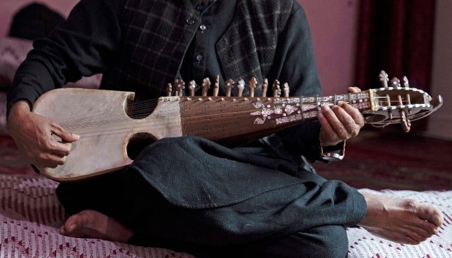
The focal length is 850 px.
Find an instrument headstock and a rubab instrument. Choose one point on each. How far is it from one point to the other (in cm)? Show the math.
Instrument headstock: pixel (400, 103), depth: about 184.1 cm
Rubab instrument: pixel (204, 116), depth: about 191.2 cm
Offset in the image plane: about 42.6 cm
Depth offset = 191.2 - 184.1 = 7.1 cm
Straight-line distance = sqrt(offset in the image plane^2 + depth offset^2) = sqrt(42.6^2 + 7.1^2) = 43.2 cm
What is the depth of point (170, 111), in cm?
192.3
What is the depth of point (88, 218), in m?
1.889
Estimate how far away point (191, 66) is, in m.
2.066
